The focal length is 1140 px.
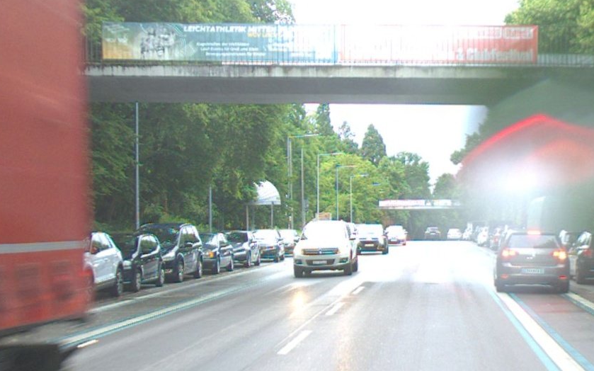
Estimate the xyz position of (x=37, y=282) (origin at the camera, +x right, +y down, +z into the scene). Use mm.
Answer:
(-1572, 573, 7241)

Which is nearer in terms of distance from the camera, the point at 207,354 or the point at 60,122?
the point at 60,122

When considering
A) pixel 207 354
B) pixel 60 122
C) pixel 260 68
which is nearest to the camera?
pixel 60 122

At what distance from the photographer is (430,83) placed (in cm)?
2912

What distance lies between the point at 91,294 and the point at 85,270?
195 millimetres

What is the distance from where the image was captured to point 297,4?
51523 mm

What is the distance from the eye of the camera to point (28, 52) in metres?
7.28

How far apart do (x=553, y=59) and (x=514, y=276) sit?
9447 millimetres

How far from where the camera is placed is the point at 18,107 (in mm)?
7122

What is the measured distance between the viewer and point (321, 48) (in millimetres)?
29260

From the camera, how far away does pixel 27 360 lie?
7.09 meters

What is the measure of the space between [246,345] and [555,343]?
13.3ft

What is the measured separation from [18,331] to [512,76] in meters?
22.5

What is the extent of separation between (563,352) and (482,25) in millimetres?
16170

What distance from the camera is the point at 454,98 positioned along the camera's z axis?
30.6 m

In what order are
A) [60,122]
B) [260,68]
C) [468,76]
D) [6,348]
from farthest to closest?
[260,68], [468,76], [60,122], [6,348]

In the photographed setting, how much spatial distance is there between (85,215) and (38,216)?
912mm

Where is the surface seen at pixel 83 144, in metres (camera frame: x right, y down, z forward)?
(-1.48, -0.27, 8.28)

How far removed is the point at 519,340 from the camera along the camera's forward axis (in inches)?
601

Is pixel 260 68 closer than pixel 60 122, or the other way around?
pixel 60 122

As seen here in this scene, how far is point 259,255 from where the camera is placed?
163ft

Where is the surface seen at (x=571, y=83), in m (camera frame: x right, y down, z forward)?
(6.99, -2.50, 28.66)
